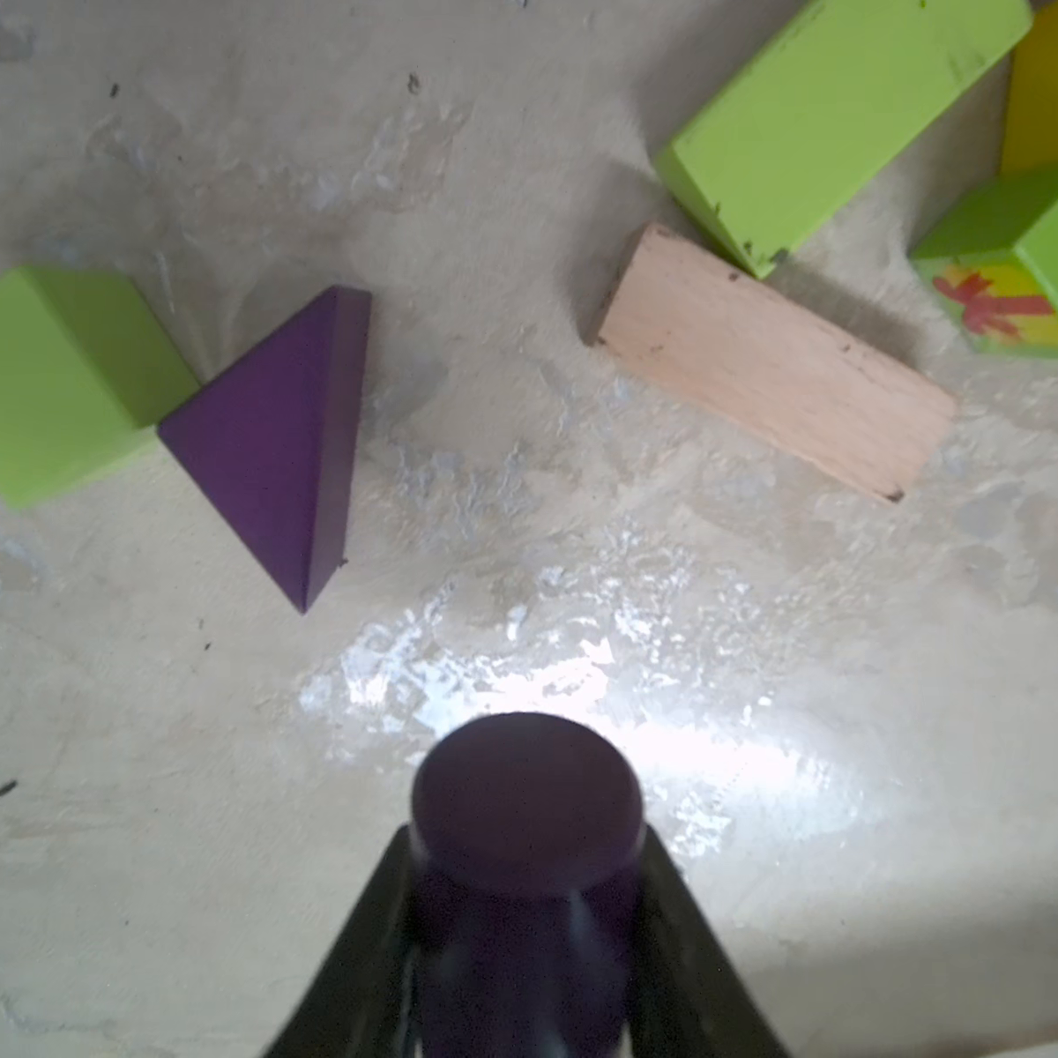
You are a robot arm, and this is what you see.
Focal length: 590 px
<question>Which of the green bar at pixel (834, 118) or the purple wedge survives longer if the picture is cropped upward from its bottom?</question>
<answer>The green bar</answer>
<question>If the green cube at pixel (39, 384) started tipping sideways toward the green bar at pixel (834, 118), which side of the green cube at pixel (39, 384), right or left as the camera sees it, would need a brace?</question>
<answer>Right</answer>
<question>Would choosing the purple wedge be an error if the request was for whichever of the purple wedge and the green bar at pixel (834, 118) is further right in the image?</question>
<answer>Yes</answer>
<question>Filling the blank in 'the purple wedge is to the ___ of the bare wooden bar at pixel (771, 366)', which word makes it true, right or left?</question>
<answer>Left</answer>
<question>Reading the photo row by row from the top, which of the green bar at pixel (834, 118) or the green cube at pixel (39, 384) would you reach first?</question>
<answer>The green bar</answer>
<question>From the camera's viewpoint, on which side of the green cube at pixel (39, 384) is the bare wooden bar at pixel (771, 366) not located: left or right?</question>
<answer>Left</answer>
